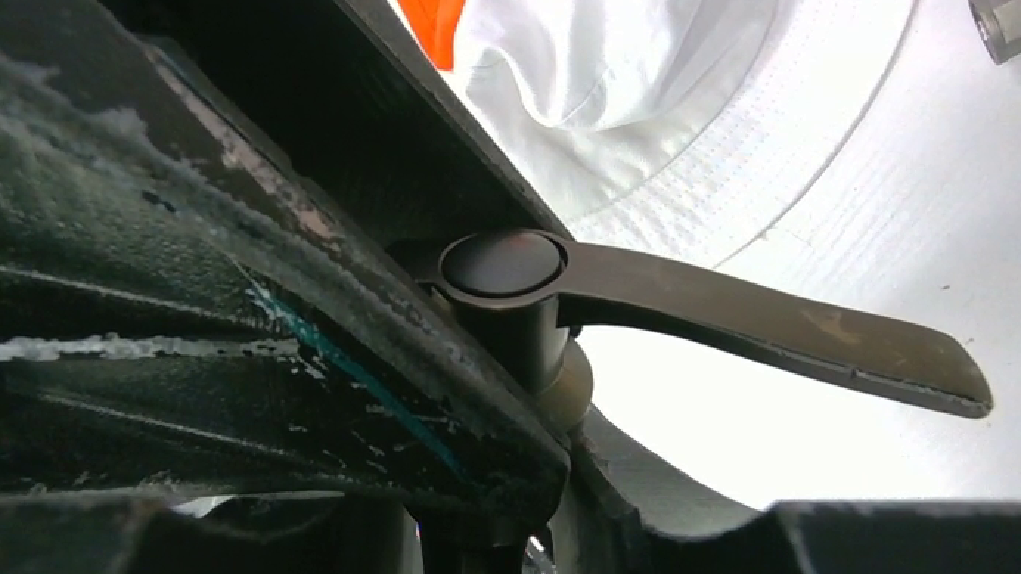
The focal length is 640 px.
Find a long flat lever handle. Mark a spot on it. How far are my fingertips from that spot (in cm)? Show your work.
Where the fingertips would meet: pixel (482, 384), depth ≈ 15.0 cm
Long flat lever handle: pixel (782, 332), depth ≈ 7.5 cm
Ahead = object depth − fingertip depth = 7.5 − 15.0 = -7.5 cm
Right of the fingertips ≈ 3.6 cm
Down from the fingertips ≈ -1.4 cm
Distance = √(ahead² + right² + down²) = √((-7.5)² + 3.6² + (-1.4)²) = 8.4 cm
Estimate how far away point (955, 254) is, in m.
0.231
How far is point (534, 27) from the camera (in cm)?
26.4
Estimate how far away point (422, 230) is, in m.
0.099
